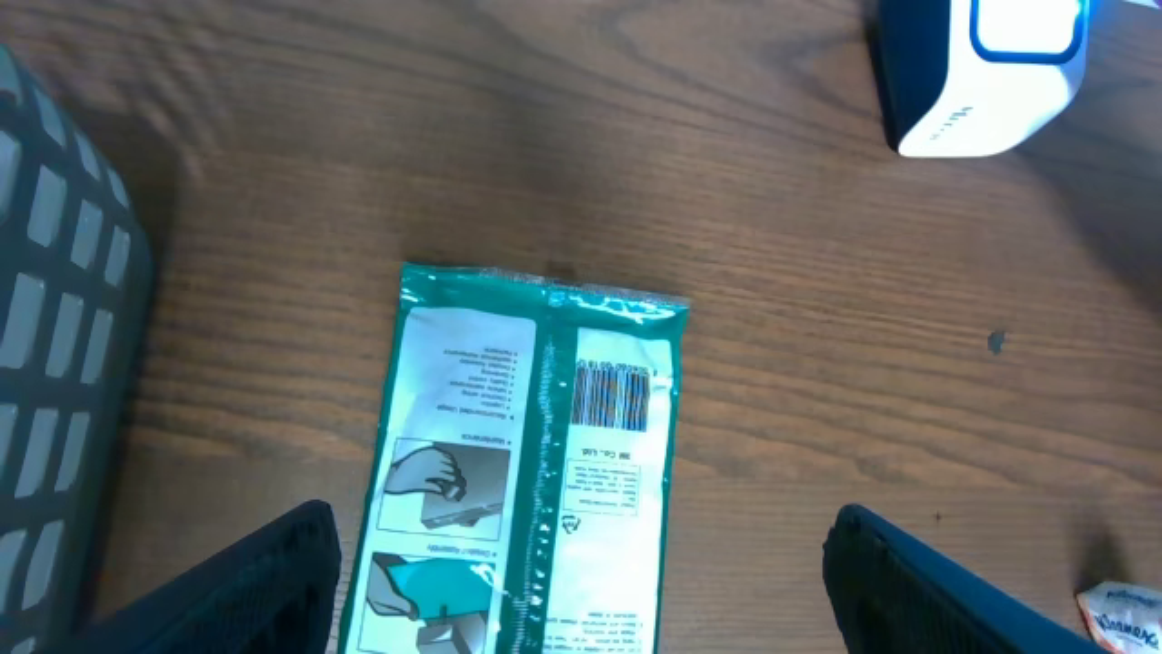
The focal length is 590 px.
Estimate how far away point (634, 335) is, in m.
0.287
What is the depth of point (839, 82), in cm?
36.3
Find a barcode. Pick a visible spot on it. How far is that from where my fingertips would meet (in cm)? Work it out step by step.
Where the fingertips would meet: pixel (579, 536), depth ≈ 9.5 cm
Barcode: pixel (610, 384), depth ≈ 27.7 cm
Ahead = object depth − fingertip depth = 27.7 − 9.5 = 18.2 cm
Right of the fingertips ≈ 1.3 cm
Down from the fingertips ≈ -0.7 cm
Straight-line distance = √(ahead² + right² + down²) = √(18.2² + 1.3² + (-0.7)²) = 18.3 cm
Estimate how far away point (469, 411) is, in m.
0.262
